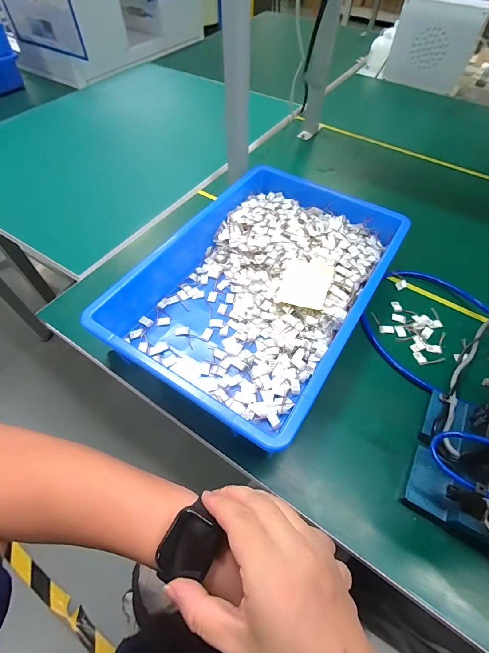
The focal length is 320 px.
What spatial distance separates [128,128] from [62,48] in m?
0.246

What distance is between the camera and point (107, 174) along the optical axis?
1.101 meters

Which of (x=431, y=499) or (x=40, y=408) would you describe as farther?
(x=40, y=408)

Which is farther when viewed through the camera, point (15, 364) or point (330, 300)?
point (15, 364)

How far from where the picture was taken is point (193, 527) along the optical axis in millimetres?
252

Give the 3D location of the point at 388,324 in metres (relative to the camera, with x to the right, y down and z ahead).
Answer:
(0.221, -0.004, 0.487)

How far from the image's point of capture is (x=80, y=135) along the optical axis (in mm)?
1010

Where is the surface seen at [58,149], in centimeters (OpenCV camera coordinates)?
(-57.6, -54.7, 98.4)

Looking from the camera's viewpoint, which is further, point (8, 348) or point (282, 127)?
point (8, 348)

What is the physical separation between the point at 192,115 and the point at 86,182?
434 mm

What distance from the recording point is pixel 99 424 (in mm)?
1385

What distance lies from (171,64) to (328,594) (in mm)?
1469

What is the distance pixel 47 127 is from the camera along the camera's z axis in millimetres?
945

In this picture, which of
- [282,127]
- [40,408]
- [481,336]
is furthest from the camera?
[40,408]

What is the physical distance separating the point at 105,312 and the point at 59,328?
0.307 ft

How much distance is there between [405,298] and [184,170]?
100.1 cm

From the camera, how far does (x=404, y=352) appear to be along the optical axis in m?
0.461

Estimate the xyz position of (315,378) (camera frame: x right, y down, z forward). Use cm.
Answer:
(8.0, 5.8, 35.5)

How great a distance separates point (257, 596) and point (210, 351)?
0.299 metres

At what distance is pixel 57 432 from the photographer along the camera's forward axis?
1.330 m

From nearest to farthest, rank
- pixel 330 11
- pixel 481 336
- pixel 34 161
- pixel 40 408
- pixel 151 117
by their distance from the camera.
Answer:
pixel 481 336, pixel 330 11, pixel 34 161, pixel 151 117, pixel 40 408

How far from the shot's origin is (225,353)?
0.449 meters

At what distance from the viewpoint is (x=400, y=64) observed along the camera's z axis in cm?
98.8
